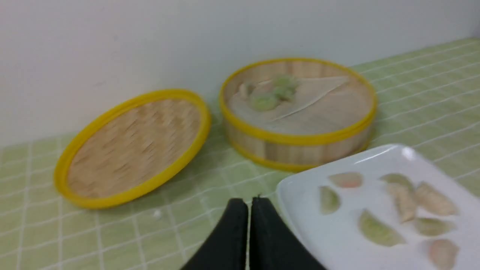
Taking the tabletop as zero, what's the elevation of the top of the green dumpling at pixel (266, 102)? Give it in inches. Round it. 2
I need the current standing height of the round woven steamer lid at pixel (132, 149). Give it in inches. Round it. 3
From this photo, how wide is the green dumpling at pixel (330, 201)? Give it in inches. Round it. 1
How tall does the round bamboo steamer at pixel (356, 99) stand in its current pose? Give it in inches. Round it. 3
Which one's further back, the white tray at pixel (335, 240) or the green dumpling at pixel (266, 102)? green dumpling
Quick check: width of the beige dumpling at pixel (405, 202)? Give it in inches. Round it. 1
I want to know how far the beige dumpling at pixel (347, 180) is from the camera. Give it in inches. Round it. 19
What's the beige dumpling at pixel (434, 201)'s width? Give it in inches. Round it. 1
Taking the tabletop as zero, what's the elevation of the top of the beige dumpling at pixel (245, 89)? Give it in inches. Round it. 2
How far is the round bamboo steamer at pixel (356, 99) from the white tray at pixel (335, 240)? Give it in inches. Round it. 11
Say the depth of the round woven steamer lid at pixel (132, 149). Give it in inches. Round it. 22
